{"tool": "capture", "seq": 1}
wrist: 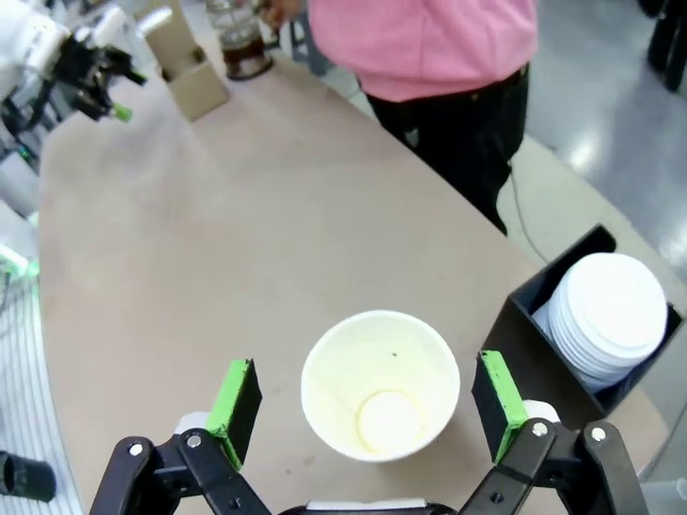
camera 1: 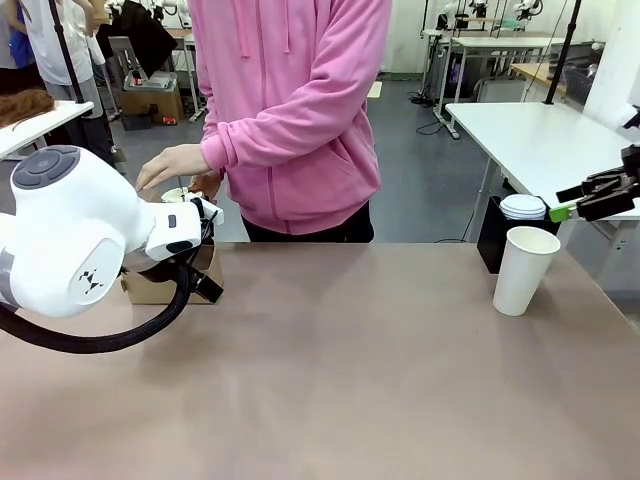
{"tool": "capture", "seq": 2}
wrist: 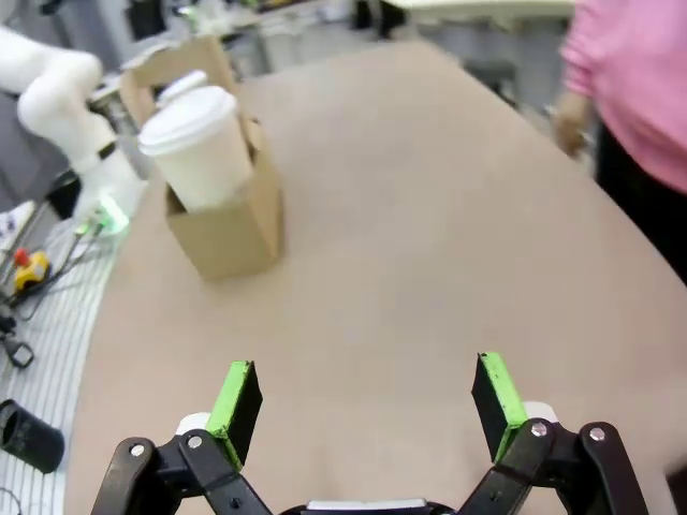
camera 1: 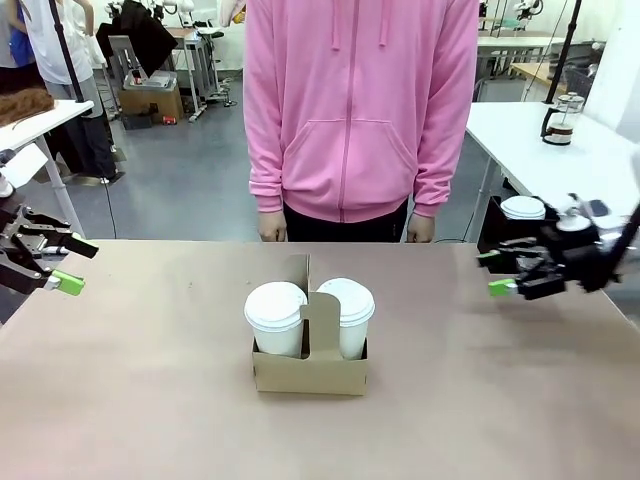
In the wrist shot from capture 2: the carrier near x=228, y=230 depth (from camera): 14in
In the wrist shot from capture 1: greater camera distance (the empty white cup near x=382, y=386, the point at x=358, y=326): the empty white cup near x=382, y=386
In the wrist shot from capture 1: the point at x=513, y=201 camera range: 59in
